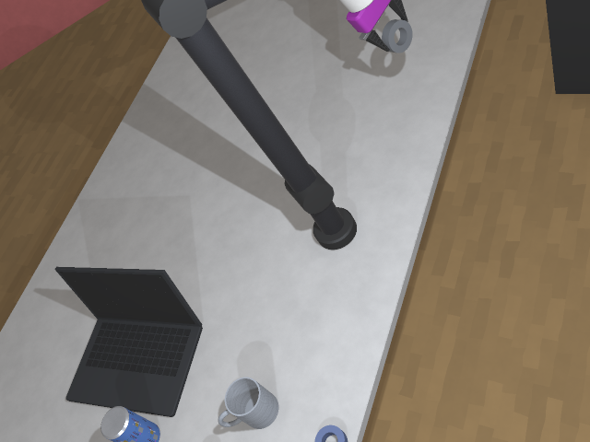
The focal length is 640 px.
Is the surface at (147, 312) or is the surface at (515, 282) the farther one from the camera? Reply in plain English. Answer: Comparing the surface at (515, 282) and the surface at (147, 312), the more distant object is the surface at (515, 282).
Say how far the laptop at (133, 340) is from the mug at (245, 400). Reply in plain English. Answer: In the real scene, the laptop at (133, 340) and the mug at (245, 400) are separated by 0.36 meters, point to point.
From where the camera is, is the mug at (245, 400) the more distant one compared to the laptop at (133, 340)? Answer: no
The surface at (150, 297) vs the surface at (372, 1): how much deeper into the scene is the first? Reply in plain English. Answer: Along the optical axis, the surface at (150, 297) lies beyond the surface at (372, 1) by 0.31 meters.
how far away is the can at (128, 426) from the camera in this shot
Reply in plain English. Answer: In camera coordinates, the can at (128, 426) has a depth of 1.25 meters.
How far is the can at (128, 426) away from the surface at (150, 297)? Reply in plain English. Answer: The direct distance between the can at (128, 426) and the surface at (150, 297) works out to 0.29 meters.
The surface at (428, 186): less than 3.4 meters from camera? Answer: yes
